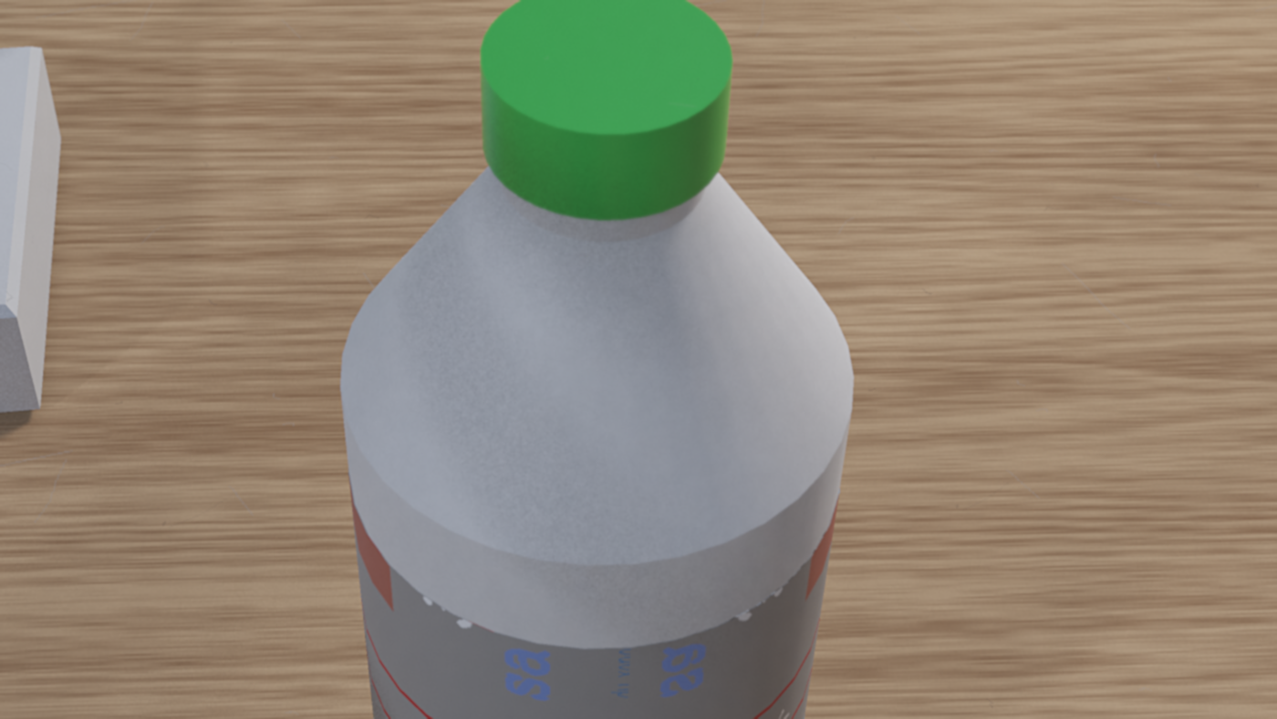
In this photo, of the spot at pixel (377, 674) and the spot at pixel (659, 257), the more distant one is the spot at pixel (377, 674).
As far as I can tell, the bottle at (596, 403) is 9.9 inches from the camera.
The spot at pixel (549, 339) has a depth from the camera of 9.8 inches.
In the real scene, the spot at pixel (596, 361) and the bottle at (596, 403) are separated by 0.2 inches, point to point.
Relative to the camera, the spot at pixel (845, 373) sits at a depth of 10.9 inches.
From where the picture was taken, the spot at pixel (475, 427) is about 10.0 inches away.
From the viewpoint of this photo, the spot at pixel (623, 447) is 9.9 inches away.
